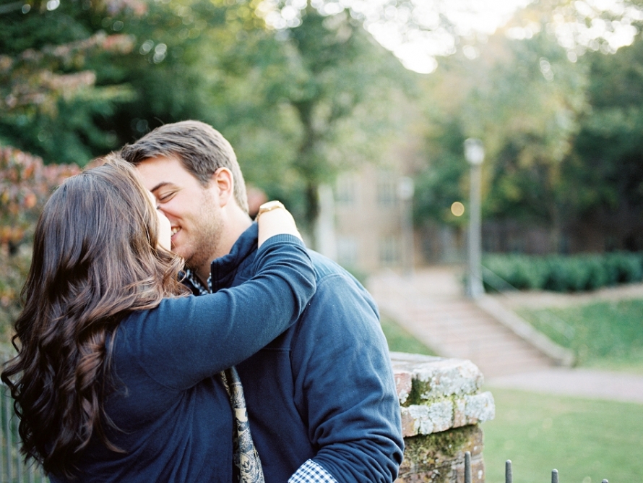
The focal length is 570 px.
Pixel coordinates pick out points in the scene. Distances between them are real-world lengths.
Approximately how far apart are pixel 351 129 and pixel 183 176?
17.1 meters

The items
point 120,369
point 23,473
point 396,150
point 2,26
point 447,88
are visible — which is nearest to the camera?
point 120,369

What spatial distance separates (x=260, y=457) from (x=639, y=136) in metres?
27.8

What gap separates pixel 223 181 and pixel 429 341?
14976 mm

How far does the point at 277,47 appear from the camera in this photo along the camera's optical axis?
15.7 metres

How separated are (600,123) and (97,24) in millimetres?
20930

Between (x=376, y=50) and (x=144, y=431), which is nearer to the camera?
(x=144, y=431)

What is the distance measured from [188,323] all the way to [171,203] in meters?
0.84

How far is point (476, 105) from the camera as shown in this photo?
1802 cm

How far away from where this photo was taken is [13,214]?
5.36m

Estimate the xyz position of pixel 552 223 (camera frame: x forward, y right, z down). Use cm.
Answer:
(3244, 1323, -106)

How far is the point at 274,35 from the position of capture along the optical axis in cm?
1658

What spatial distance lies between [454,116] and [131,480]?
98.5 ft

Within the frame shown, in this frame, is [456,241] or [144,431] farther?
[456,241]

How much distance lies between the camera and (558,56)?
684 inches

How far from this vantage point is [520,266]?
2147cm

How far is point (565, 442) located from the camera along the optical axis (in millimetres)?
9477

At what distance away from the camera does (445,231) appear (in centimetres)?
4350

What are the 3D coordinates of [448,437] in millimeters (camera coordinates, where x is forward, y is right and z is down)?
(2277, 510, 789)

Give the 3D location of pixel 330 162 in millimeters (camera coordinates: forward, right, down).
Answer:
(18078, 288, -2527)

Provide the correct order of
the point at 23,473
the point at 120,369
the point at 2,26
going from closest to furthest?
the point at 120,369
the point at 23,473
the point at 2,26

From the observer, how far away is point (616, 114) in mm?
24469

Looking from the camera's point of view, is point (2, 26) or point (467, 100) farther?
point (467, 100)
